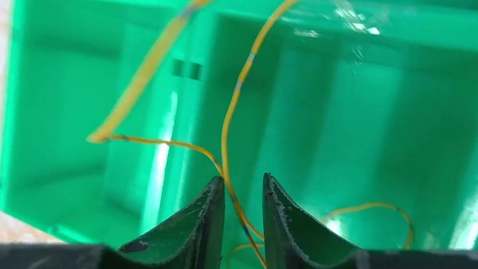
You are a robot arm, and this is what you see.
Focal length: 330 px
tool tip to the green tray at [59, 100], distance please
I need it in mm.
roughly 141mm

